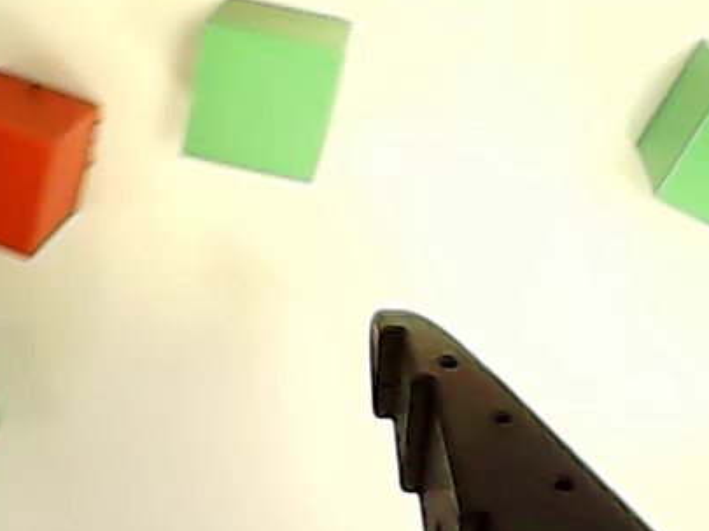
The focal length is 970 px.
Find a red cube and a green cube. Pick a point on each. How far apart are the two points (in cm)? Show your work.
Red cube: pixel (11, 156), depth ≈ 15.1 cm
Green cube: pixel (268, 60), depth ≈ 14.7 cm
Offset in the image plane ≈ 4.4 cm
Depth offset = 15.1 - 14.7 = 0.4 cm
Total distance = sqrt(offset in the image plane^2 + depth offset^2) = sqrt(4.4^2 + 0.4^2) = 4.4 cm
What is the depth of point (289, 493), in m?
0.20
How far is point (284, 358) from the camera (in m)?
0.19
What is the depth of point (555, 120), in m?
0.16
